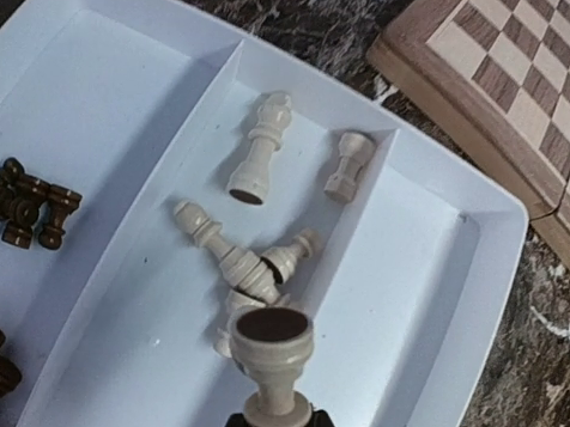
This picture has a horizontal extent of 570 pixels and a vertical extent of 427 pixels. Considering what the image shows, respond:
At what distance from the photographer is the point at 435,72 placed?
8.04 inches

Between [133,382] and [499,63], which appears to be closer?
[133,382]

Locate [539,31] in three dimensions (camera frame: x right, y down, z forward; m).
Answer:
(0.188, -0.133, 0.242)

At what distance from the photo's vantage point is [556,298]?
0.730 feet

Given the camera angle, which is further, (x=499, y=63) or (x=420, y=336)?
(x=499, y=63)

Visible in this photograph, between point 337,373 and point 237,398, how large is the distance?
0.047 meters

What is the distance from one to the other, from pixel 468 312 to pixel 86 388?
0.182 metres

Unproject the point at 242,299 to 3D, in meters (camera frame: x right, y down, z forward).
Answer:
(-0.017, 0.035, 0.164)

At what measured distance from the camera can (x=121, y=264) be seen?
0.166m

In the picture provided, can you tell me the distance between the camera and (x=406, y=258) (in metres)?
0.199

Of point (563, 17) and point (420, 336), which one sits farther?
point (563, 17)

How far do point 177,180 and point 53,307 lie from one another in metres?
0.081

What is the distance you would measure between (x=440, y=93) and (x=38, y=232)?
0.213 meters

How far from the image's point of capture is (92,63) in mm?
185

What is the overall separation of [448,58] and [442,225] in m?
0.095

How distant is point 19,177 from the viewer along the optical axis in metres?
0.153

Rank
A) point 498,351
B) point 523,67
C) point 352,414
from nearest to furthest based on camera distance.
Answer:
point 352,414 → point 498,351 → point 523,67

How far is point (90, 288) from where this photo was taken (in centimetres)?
14.0

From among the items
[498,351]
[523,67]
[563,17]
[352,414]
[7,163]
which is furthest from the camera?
[563,17]

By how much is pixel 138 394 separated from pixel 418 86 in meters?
0.209

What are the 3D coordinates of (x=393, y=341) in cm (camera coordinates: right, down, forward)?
(5.3, 6.2, 18.9)

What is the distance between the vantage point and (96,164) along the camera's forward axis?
0.175 metres

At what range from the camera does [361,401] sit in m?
0.179
